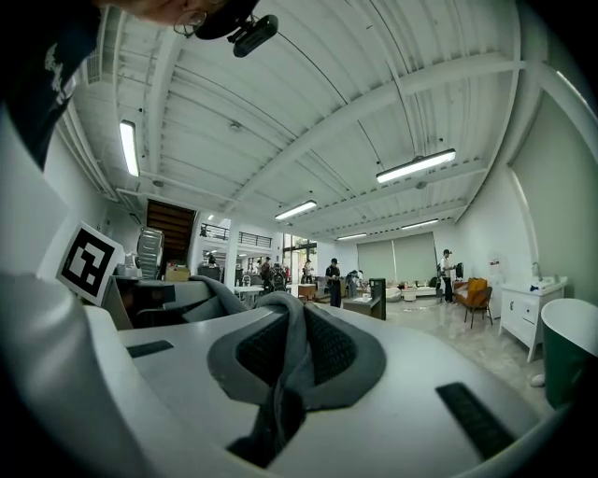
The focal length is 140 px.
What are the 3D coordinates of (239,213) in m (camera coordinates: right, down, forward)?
(-1.798, -0.594, 3.934)

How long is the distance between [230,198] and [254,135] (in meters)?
1.585

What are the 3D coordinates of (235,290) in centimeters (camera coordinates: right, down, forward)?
(-169.0, 148.7, 334.1)

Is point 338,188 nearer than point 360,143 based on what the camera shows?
No

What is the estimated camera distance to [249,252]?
4592mm

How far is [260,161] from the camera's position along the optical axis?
6.819 feet

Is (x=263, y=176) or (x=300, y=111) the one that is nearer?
(x=300, y=111)

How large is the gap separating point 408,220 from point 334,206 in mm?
2551

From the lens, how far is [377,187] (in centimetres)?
264.6

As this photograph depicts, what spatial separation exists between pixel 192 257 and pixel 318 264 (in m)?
3.803

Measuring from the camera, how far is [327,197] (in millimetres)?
3179

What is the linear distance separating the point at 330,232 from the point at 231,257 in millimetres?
3345

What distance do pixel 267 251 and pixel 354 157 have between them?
3.920 metres

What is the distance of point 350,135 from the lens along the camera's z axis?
158.1 cm

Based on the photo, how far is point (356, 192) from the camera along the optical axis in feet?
9.612

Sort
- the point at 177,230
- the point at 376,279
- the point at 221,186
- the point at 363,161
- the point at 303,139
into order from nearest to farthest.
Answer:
1. the point at 303,139
2. the point at 363,161
3. the point at 221,186
4. the point at 376,279
5. the point at 177,230

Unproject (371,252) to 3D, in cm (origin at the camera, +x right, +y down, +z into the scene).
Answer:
(259.7, 70.2, 490.8)

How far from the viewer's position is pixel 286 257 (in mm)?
4908

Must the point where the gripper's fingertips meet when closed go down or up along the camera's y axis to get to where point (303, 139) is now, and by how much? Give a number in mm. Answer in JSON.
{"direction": "up", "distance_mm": 1226}

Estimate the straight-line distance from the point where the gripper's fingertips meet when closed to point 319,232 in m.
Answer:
5.021

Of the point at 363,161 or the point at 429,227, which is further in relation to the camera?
the point at 429,227

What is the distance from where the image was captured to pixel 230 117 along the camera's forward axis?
51.02 inches

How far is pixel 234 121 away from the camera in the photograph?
4.496 feet

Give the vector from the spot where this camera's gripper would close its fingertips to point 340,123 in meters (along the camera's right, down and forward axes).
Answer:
(0.421, -1.211, 1.139)

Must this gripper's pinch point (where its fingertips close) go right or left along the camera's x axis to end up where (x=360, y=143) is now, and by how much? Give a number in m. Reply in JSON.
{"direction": "right", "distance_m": 0.818}

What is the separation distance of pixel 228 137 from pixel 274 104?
80.0 centimetres

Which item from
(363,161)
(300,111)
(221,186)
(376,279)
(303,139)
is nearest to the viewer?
(300,111)
